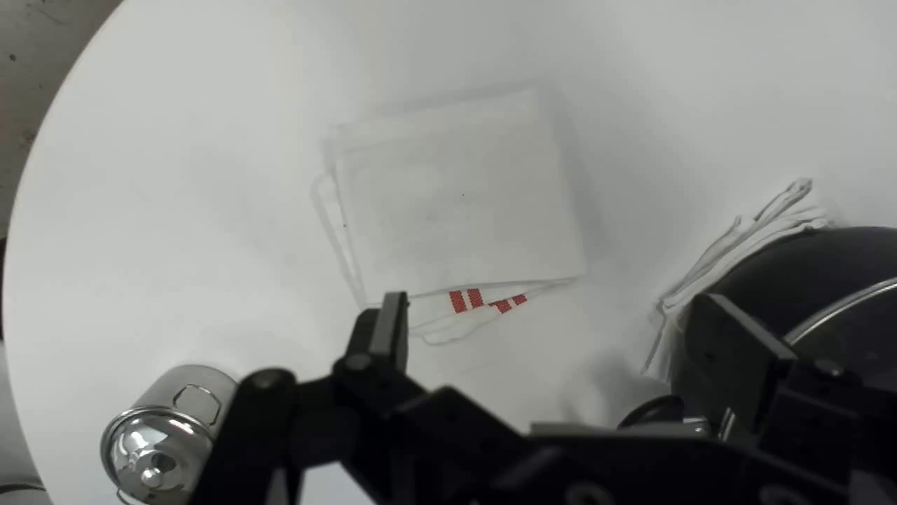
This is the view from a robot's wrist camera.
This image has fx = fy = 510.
For the white towel located at (453, 184), the width is 7 inches.
The white towel located at (453, 184) is at a depth of 15 inches.
